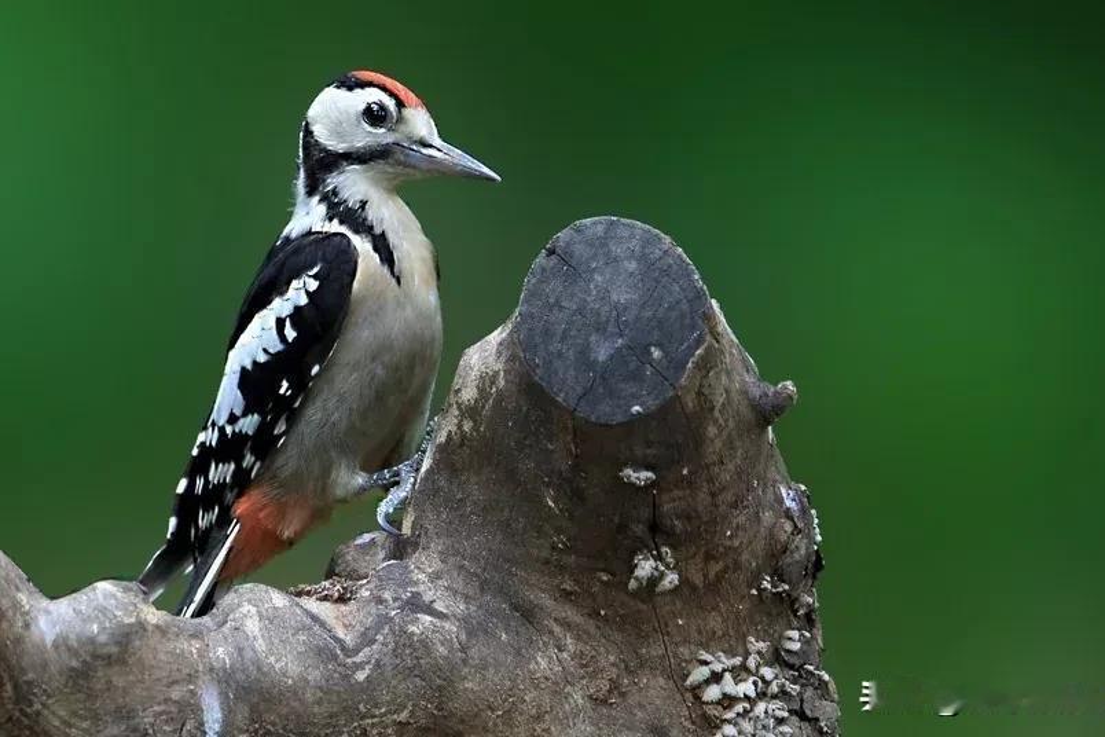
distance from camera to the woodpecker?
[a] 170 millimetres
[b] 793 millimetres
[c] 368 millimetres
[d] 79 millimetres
b

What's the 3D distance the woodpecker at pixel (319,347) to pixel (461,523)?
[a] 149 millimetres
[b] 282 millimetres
a

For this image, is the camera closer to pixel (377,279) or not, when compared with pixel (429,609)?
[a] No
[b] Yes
a

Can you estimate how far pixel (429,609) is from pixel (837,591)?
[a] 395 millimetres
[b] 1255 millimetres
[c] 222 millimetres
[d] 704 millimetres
a

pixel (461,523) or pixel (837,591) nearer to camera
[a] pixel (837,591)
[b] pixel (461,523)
b

